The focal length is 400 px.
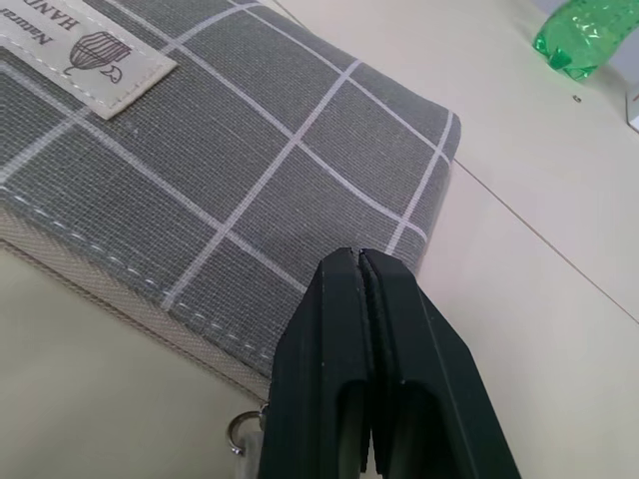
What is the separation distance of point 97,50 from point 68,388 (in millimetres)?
83

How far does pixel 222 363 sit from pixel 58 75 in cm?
7.9

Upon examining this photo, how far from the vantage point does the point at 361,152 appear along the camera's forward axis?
127mm

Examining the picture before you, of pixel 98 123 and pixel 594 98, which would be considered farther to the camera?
pixel 594 98

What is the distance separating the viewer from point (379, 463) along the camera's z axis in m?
0.065

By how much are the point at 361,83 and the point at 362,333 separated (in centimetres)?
10.8

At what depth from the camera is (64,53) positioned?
98 mm

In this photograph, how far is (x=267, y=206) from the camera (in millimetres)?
101

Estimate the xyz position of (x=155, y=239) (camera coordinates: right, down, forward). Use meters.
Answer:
(-0.035, 0.000, 0.086)

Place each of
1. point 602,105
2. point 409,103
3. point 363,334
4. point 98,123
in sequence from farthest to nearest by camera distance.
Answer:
point 602,105 → point 409,103 → point 98,123 → point 363,334

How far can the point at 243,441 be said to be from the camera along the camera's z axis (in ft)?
0.273

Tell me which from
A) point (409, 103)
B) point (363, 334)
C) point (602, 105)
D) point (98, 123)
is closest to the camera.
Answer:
point (363, 334)

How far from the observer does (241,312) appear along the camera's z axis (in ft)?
0.287

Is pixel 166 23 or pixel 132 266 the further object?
pixel 166 23

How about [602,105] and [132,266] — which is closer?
[132,266]

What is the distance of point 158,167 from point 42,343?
45mm

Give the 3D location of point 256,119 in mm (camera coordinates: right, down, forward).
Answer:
(-17, -35, 114)

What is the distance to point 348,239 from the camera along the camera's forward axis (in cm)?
10.9

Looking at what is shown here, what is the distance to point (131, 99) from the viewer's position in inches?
3.89

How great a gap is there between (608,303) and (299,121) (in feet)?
0.556

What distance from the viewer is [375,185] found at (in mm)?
123

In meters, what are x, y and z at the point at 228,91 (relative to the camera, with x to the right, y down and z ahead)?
(-0.026, -0.043, 0.114)

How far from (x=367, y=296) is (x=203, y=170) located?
2.09 inches
